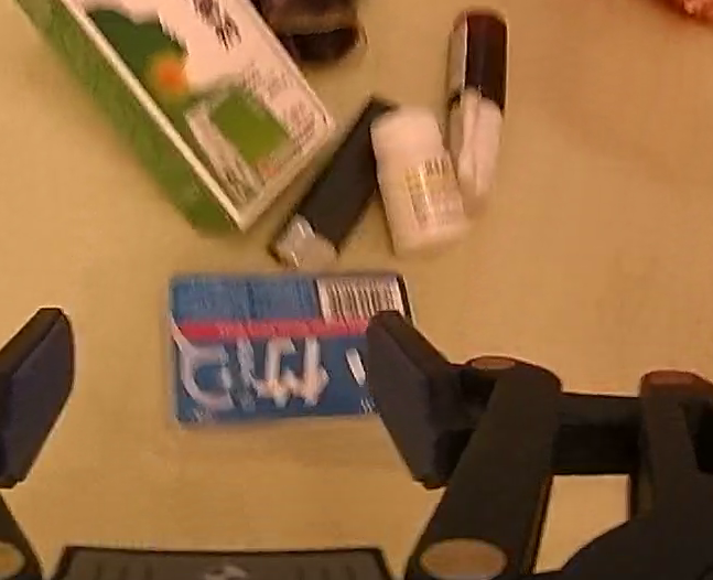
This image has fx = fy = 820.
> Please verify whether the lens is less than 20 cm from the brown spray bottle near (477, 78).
No.
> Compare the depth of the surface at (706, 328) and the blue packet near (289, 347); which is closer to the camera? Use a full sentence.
Between the surface at (706, 328) and the blue packet near (289, 347), the one that comes first in depth is the blue packet near (289, 347).
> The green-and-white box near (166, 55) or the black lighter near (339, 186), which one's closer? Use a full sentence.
Comparing the black lighter near (339, 186) with the green-and-white box near (166, 55), the nearer to the camera is the green-and-white box.
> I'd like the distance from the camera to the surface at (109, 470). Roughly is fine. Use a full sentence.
The estimated depth of the surface at (109, 470) from the camera is 26 cm.
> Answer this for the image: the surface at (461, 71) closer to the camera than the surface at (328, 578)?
No.
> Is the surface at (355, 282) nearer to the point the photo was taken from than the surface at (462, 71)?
Yes.
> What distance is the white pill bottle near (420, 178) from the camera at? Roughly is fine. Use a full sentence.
The camera is separated from the white pill bottle near (420, 178) by 30 cm.
